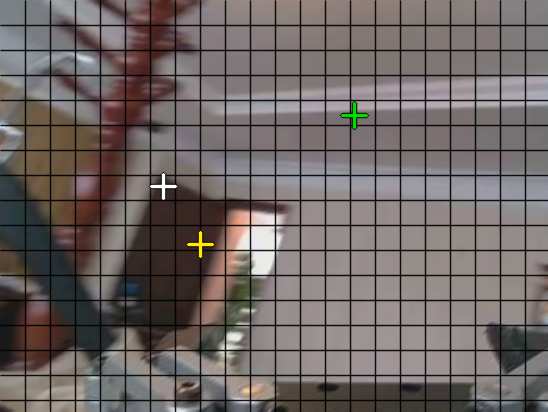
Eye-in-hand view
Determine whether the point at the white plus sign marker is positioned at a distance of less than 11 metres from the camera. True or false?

True

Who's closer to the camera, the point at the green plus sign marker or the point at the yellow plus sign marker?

The point at the green plus sign marker sits closer.

